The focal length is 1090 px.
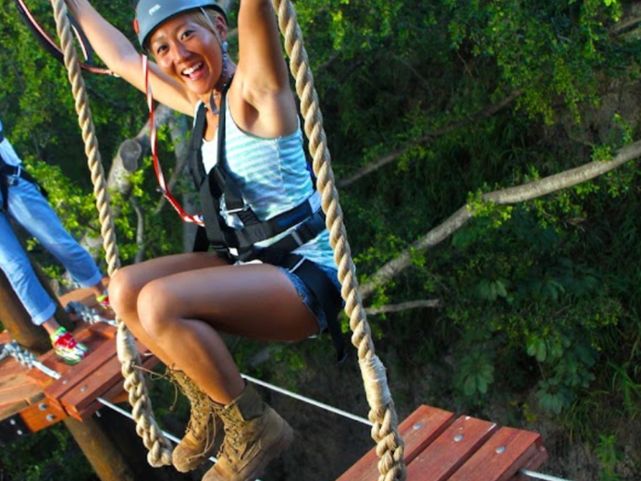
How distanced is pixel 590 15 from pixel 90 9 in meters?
2.91

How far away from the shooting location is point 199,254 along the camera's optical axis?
2.79 meters

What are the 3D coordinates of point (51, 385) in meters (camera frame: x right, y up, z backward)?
(-1.01, -0.55, -4.04)

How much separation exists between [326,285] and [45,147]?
6.08m

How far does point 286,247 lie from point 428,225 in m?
4.97

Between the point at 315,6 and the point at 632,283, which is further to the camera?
the point at 632,283

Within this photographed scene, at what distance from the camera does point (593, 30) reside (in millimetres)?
5493

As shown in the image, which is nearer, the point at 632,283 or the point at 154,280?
the point at 154,280

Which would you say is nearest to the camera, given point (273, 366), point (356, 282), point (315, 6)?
point (356, 282)

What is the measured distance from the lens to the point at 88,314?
4.51m

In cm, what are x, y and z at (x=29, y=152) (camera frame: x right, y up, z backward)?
(-214, 65, -787)

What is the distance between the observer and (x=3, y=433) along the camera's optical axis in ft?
13.5

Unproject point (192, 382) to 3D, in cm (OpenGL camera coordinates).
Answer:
(-32, -35, -270)

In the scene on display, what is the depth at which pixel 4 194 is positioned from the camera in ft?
13.5

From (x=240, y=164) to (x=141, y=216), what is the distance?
4228mm

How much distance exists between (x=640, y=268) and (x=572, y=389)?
863mm

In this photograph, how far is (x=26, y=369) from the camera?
4.37 m

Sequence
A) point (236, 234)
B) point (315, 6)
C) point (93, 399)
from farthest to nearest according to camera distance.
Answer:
point (315, 6) > point (93, 399) > point (236, 234)

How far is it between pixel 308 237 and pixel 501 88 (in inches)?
180

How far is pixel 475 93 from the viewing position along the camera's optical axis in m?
7.16

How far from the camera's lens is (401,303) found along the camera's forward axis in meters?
6.88

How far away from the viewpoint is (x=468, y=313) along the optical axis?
6.84 metres
